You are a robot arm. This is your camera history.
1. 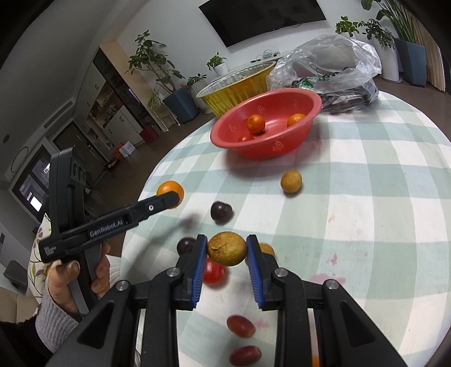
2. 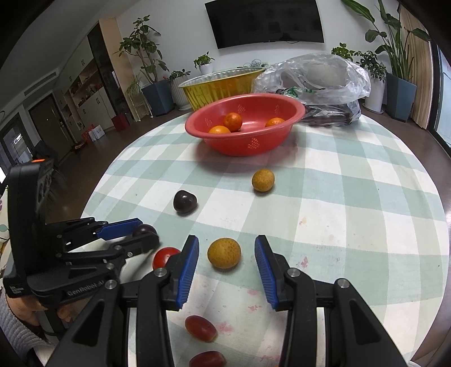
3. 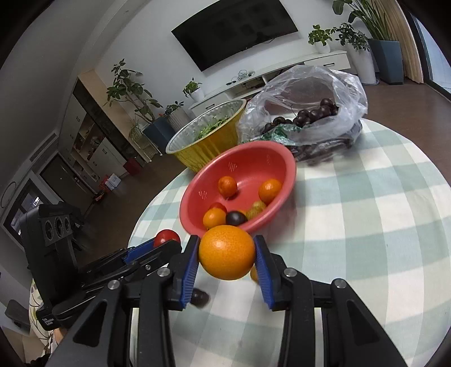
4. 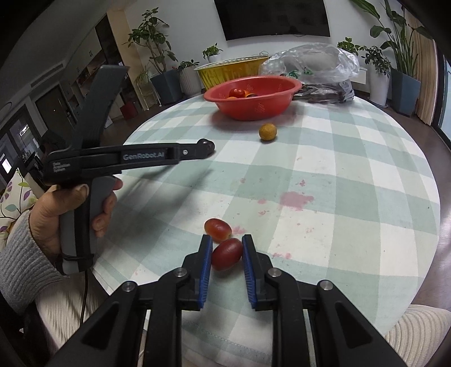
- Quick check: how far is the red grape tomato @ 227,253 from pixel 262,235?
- approx 48 millimeters
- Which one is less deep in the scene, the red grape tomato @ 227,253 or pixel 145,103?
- The red grape tomato @ 227,253 is nearer the lens.
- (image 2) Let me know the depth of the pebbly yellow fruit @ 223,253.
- Roughly 135 millimeters from the viewpoint.
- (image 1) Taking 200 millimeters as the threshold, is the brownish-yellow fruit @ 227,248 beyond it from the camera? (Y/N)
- N
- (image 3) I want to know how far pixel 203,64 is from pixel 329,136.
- approx 2274 millimeters
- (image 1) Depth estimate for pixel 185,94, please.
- Looks like 2216 millimeters.
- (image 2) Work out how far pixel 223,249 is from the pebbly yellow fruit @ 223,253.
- About 3 millimeters, straight-line.
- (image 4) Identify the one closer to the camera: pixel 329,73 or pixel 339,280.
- Should be pixel 339,280.
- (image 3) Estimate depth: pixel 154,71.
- Close to 1884 millimeters.
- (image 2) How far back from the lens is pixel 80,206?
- Its depth is about 1294 millimeters.
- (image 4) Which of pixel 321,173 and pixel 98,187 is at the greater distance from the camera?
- My answer is pixel 321,173.
